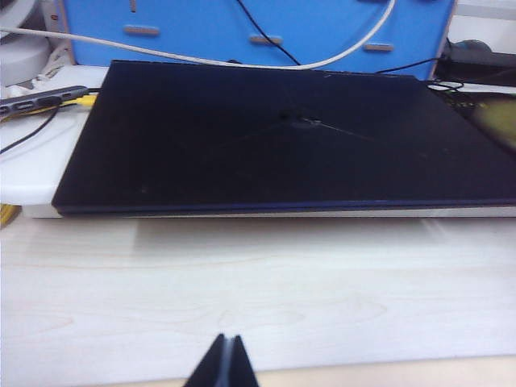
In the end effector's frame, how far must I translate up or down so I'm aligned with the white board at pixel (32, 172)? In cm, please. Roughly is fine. You'd move 4 cm down.
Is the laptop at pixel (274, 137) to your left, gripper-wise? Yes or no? No
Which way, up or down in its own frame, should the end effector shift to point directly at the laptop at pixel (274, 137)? It's down in the gripper's frame.
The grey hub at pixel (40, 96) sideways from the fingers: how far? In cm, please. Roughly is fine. Looks like 19 cm to the left.
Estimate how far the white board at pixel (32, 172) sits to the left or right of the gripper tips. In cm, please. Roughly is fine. It comes to 16 cm to the left.
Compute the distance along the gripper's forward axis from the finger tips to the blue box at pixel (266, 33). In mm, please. 429 mm along the approach axis.
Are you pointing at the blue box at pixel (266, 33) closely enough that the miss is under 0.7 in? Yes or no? No
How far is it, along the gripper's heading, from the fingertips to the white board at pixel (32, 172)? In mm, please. 178 mm.
